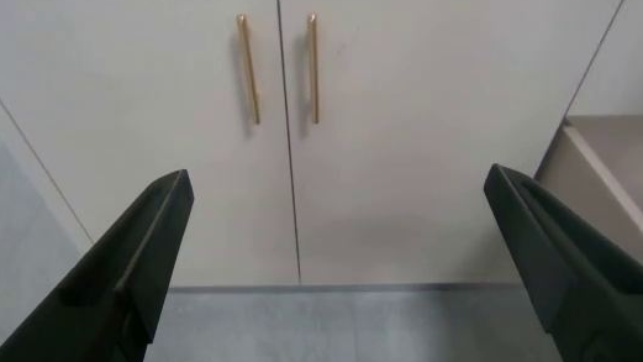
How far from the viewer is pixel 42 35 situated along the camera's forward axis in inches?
18.93

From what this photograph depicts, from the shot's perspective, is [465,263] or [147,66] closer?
[147,66]

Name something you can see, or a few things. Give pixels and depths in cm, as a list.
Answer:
- cabinet doors [286,108]: 56.4 cm

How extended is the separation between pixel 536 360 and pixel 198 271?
74.1 centimetres

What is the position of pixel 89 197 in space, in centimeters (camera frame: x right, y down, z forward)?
(-38.5, 2.6, 66.1)

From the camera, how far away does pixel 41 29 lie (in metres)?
0.475

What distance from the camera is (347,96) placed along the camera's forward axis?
557mm

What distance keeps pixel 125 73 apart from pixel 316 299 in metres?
0.656

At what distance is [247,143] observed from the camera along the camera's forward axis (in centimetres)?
60.3

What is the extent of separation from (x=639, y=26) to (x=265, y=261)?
0.679 meters

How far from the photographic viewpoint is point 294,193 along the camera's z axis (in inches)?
26.77

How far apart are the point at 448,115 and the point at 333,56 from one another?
190 mm

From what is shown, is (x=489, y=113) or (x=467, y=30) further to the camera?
(x=489, y=113)

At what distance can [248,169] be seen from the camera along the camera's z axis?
2.093 feet

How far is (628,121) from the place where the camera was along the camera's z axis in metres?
0.610

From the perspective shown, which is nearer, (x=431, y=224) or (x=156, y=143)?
(x=156, y=143)

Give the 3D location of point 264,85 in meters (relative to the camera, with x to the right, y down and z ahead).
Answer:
(-0.075, -0.125, 0.540)

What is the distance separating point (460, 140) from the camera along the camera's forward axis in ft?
2.028
